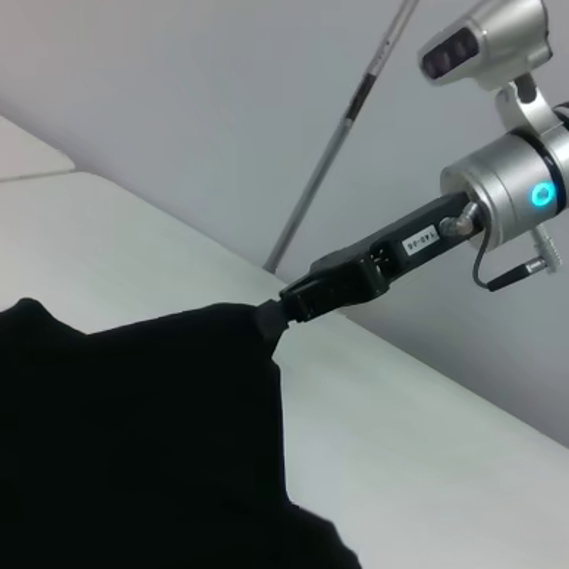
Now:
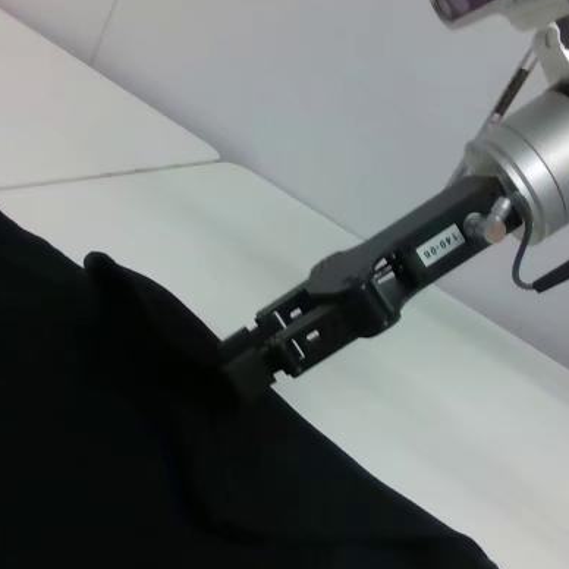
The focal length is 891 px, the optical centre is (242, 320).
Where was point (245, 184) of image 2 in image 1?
[103, 194]
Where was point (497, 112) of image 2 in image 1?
[349, 117]
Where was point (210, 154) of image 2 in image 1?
[65, 164]
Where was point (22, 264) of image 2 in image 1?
out of view
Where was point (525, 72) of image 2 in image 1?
[374, 78]
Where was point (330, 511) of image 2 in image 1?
[181, 529]
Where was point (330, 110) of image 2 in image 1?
[187, 118]
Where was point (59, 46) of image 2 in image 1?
out of view
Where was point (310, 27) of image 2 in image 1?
[162, 34]
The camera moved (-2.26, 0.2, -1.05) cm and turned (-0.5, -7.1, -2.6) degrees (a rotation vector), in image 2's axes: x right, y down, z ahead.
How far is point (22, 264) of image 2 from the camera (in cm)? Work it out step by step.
Match in image 1: out of view, so can't triangulate
Estimated depth ≈ 48.4 cm
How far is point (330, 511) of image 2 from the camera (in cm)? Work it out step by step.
Match in image 1: (181, 529)
Lens distortion: small
With the camera's turn undone = (181, 529) rotated by (0.5, 7.1, 2.6) degrees = (282, 520)
Shift in x = 282 − 330 = -48 px
Pixels from centre = 282 − 242 = 40 px
Depth = (focal length × move right − pixels from centre × move ahead) ÷ shift = (891 × (-2.26) − 40 × (-1.05)) ÷ (-48) = (-2013.66 − (-42)) ÷ (-48) = -1971.66 ÷ (-48) = 41.1 cm
